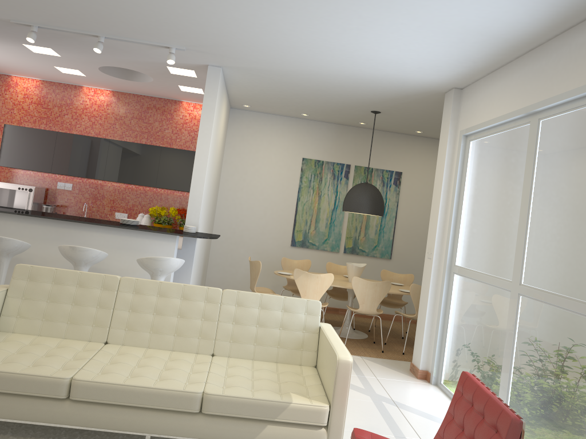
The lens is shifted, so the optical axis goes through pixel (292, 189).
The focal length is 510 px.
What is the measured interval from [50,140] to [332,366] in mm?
6452

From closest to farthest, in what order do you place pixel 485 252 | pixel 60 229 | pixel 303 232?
pixel 485 252, pixel 60 229, pixel 303 232

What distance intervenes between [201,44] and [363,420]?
12.8 ft

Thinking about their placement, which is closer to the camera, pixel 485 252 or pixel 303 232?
pixel 485 252

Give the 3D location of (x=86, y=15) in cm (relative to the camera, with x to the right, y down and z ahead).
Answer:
(-198, -167, 487)

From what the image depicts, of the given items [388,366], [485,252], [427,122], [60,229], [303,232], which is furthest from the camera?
[303,232]

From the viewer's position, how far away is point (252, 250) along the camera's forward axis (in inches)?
333

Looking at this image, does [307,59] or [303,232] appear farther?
[303,232]

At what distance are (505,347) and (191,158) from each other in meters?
5.50

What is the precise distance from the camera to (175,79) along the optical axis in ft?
22.9

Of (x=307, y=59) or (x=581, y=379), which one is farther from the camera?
(x=307, y=59)

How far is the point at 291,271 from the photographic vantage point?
24.7 ft

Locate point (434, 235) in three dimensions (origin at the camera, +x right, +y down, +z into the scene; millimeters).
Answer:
(1550, 502, 5567)

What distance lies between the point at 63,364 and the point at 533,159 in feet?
12.2

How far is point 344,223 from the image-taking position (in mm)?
8585

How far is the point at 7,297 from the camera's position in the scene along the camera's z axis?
12.3 feet

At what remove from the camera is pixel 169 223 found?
794cm

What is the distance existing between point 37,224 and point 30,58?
2.95 m

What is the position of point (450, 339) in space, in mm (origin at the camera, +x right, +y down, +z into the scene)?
(1598, 1530, 5154)

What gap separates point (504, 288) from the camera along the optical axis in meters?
4.22

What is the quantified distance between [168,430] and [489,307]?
2871 mm

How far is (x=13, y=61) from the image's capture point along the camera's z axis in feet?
23.8

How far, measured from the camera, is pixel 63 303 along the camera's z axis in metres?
3.77
